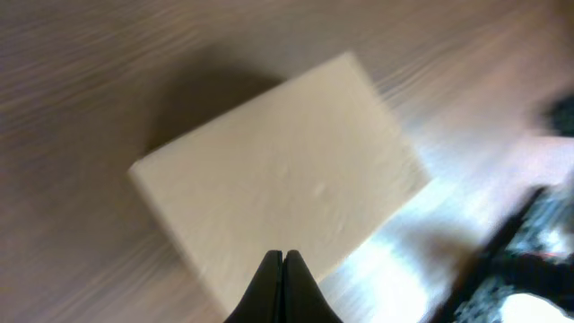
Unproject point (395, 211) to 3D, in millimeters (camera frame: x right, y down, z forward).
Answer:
(87, 39, 234)

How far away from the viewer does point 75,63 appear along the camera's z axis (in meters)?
0.252

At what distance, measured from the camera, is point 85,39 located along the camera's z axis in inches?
10.06

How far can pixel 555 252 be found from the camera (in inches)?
20.72

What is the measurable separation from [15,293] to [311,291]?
291mm

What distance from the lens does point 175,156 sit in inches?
7.53

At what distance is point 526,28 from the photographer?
21.30 inches

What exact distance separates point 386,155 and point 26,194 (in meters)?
0.299

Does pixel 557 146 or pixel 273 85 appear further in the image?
pixel 557 146

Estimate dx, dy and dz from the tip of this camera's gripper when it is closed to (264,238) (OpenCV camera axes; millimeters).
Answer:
(-16, 19, 108)

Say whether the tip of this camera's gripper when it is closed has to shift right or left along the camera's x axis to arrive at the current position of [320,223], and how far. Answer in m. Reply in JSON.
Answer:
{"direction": "right", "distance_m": 0.025}

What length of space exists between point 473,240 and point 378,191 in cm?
34.3

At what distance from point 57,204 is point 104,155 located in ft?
0.177

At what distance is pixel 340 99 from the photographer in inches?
9.35

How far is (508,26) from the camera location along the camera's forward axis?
1.699 feet

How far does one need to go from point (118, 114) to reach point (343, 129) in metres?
0.202

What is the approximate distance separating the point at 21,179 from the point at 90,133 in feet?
0.204

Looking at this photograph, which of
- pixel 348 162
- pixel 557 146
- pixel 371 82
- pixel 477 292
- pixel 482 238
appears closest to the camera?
pixel 348 162

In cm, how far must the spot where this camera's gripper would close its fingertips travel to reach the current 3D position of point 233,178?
11.6

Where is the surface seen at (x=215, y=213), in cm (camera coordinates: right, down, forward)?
(-4.9, 3.5, 19.7)

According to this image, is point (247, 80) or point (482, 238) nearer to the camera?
point (247, 80)

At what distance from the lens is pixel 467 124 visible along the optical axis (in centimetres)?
46.7

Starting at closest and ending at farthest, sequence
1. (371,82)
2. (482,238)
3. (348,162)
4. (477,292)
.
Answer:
(348,162)
(371,82)
(477,292)
(482,238)

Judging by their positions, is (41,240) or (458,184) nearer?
(41,240)

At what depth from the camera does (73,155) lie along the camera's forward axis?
0.250 metres

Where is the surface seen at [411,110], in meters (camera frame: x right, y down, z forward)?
(0.177, -0.074, 0.416)

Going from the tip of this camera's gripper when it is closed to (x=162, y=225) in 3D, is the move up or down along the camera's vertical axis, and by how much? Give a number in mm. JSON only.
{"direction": "down", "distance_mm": 27}
